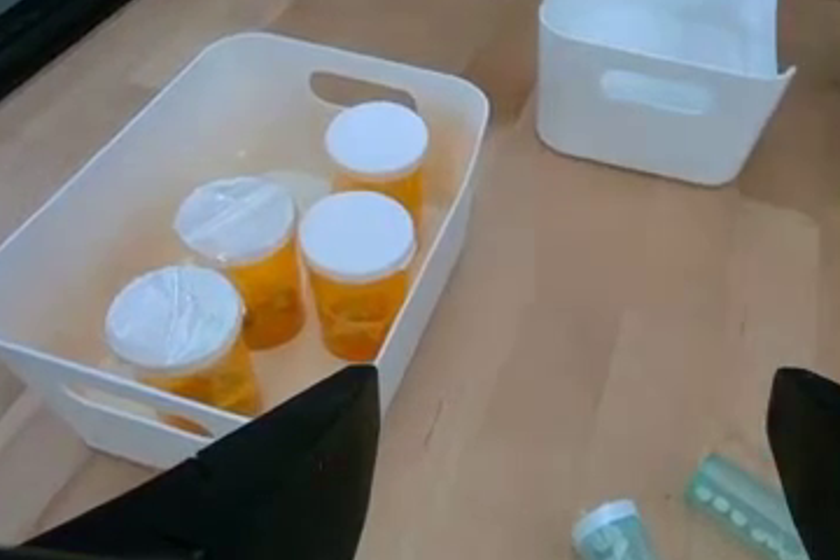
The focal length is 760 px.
In the frame, are the jaws right or left of the white bin at column 661, row 78?
Answer:
Left
Does the straight-line distance between the gripper's fingertips and the white cap at column 360, row 225 exceed 30 centimeters? (Y/N)
Answer:
N
With respect to the picture, does the white cap at column 360, row 225 head down or up to reach the white bin at column 661, row 78?
Answer:
Up
